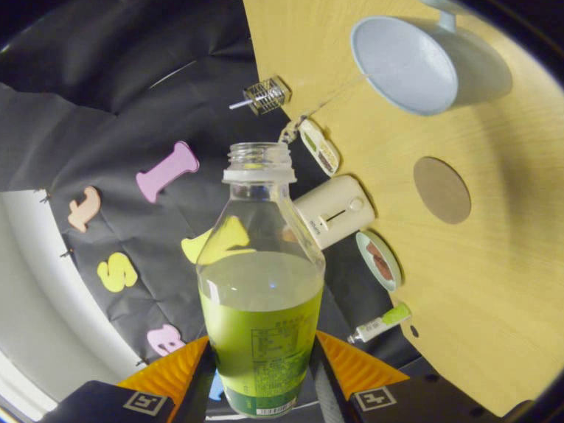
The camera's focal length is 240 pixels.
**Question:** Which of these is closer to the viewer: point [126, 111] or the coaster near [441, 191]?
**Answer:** The coaster near [441, 191]

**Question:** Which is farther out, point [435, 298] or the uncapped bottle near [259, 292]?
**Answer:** Point [435, 298]

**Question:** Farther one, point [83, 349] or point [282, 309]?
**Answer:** Point [83, 349]

